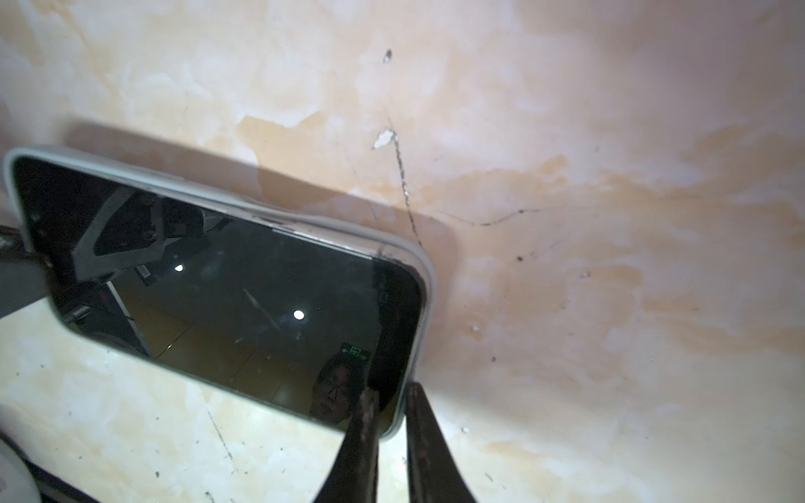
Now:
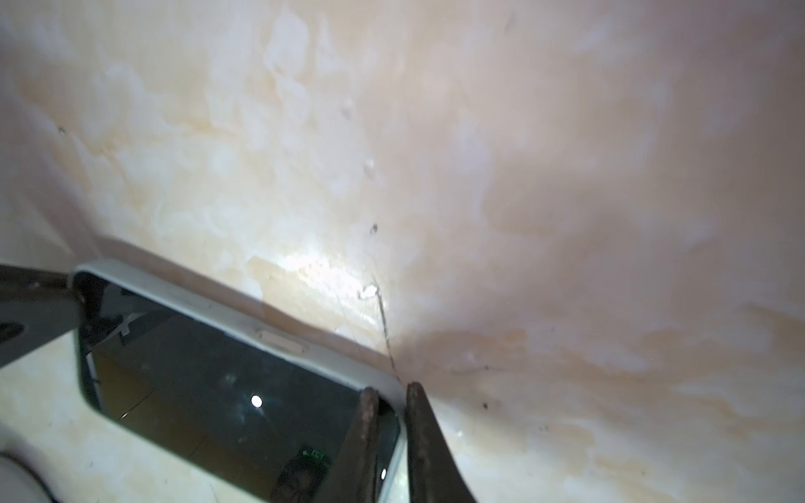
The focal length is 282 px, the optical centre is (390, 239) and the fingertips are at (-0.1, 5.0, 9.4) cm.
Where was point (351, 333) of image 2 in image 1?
[365, 194]
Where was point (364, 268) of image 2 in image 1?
[377, 109]
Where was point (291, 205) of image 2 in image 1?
[287, 40]
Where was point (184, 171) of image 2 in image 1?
[155, 17]
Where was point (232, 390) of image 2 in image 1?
[217, 281]
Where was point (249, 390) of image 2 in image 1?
[239, 278]
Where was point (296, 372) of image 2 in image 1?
[288, 245]
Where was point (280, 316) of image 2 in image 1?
[280, 184]
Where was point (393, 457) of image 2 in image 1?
[415, 335]
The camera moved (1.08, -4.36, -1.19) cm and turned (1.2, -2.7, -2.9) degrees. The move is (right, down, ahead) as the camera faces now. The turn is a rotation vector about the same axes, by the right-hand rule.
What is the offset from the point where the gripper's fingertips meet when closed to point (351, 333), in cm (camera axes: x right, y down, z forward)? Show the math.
In image 1: (365, 194)
Lens distortion: small
Without the rotation = (365, 194) rotated by (-1.2, 2.7, 2.9) degrees = (381, 199)
Parallax in y = 199 − 333 = -134 px
Pixels from centre = 199 − 239 = -40 px
Depth = (focal length × move down − pixels from centre × move ahead) / parallax = (282 × (-4.36) − (-40) × (-1.19)) / (-134) = (-1229.52 − 47.6) / (-134) = -1277.12 / (-134) = 9.5 cm
Right of the camera ≈ -1.3 cm
Down from the camera ≈ 3.0 cm
Offset = (right, down, depth) − fingertips = (-1.3, 3.0, 9.5) − (-0.1, 5.0, 9.4) = (-1.2, -2.0, 0.1) cm
If I closed now, would that point be between the fingertips? maybe
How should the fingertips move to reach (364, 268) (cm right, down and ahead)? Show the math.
In image 1: (377, 109)
Lens distortion: small
Without the rotation = (377, 109) rotated by (-1.2, 2.7, 2.9) degrees = (397, 116)
Parallax in y = 116 − 268 = -152 px
Pixels from centre = 116 − 239 = -123 px
Depth = (focal length × move down − pixels from centre × move ahead) / parallax = (282 × (-4.36) − (-123) × (-1.19)) / (-152) = (-1229.52 − 146.37) / (-152) = -1375.89 / (-152) = 9.1 cm
Right of the camera = (x − centre x) × depth / focal length = (364 − 390) × 9.1 / 282 = -0.8 cm
Down from the camera = (y − centre y) × depth / focal length = (268 − 239) × 9.1 / 282 = 0.9 cm
Offset = (right, down, depth) − fingertips = (-0.8, 0.9, 9.1) − (-0.1, 5.0, 9.4) = (-0.7, -4.1, -0.3) cm
If I closed now, would that point be between the fingertips? no
